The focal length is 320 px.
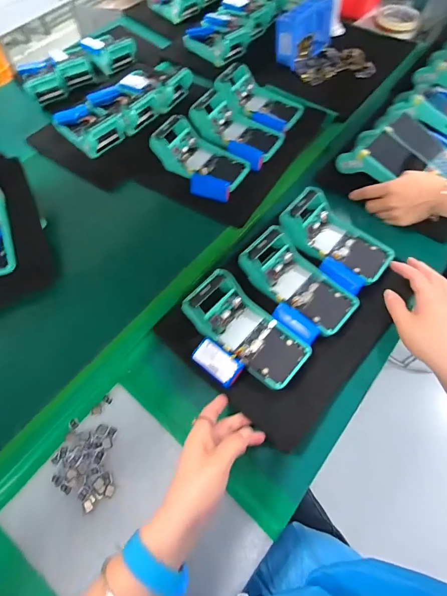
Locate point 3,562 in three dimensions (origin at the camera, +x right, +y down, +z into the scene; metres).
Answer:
(-0.242, 0.291, 0.357)

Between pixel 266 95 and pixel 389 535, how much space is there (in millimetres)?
1058

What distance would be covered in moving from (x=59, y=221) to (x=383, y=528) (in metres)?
1.019

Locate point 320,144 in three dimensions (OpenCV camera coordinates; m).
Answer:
(0.189, -0.299, 0.632)

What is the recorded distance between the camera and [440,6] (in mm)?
764

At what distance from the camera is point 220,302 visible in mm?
449

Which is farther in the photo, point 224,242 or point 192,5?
point 192,5

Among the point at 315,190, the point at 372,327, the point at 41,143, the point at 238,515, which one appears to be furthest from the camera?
the point at 41,143

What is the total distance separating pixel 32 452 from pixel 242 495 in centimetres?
27.2

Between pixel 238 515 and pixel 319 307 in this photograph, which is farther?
pixel 319 307

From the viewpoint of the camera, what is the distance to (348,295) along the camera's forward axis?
475 mm

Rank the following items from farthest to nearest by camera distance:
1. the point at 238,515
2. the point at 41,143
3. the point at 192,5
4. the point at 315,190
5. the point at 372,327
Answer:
the point at 192,5, the point at 41,143, the point at 315,190, the point at 372,327, the point at 238,515

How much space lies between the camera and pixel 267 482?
0.378 metres

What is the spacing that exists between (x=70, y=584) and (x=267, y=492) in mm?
227

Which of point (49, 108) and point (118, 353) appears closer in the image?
point (118, 353)

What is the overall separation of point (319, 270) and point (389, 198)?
167 mm

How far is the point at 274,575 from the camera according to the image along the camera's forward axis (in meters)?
0.403

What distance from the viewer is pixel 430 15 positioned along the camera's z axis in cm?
78.8

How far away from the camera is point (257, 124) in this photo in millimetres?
639

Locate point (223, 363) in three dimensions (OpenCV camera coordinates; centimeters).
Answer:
(0.0, 8.5, 42.1)

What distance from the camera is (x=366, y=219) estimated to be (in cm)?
58.8

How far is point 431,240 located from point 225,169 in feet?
1.248

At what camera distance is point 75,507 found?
1.243ft
